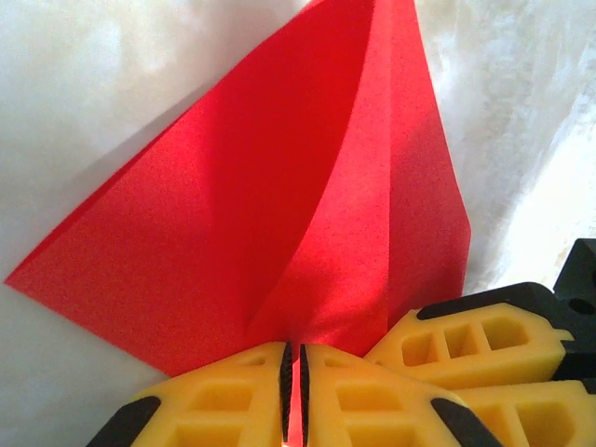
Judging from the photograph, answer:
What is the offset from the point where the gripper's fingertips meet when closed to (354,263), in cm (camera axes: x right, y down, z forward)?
(1.6, -2.5, 0.2)

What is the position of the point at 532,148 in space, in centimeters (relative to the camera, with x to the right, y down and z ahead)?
(10.5, -3.4, 15.8)

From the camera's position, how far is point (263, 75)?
0.218ft

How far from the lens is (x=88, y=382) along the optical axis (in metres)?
0.064

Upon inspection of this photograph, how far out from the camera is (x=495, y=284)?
0.586 feet

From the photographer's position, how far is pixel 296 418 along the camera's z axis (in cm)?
9.7

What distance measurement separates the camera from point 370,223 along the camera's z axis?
0.315 ft

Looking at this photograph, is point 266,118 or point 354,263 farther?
point 354,263

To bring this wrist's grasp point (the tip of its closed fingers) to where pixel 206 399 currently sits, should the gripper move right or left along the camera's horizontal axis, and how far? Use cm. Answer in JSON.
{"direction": "left", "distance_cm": 1.7}

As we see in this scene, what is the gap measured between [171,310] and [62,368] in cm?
1.9

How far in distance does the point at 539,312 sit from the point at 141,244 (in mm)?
105

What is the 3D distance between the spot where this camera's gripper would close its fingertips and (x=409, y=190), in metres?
0.057

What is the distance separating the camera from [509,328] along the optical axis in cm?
10.4

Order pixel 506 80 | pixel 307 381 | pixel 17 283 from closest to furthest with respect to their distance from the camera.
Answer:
pixel 17 283, pixel 307 381, pixel 506 80

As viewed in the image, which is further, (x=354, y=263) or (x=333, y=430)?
(x=354, y=263)

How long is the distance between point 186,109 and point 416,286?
9.6 cm

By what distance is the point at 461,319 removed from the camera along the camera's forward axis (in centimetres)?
10.9

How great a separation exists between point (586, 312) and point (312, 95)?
0.100m

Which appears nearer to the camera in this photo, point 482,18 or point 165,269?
point 165,269

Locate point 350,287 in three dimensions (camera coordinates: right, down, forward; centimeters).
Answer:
(1.6, 1.6, 9.7)

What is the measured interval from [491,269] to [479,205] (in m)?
0.044

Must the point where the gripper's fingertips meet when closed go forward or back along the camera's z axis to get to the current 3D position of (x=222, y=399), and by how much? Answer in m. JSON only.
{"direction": "back", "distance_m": 0.022}

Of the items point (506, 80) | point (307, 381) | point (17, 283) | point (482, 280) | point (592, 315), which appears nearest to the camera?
point (17, 283)

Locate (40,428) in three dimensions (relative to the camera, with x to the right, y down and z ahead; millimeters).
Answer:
(-42, 34, 61)

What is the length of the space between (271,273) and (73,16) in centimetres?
5.6

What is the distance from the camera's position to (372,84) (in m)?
0.084

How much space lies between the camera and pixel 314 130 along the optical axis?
0.254 ft
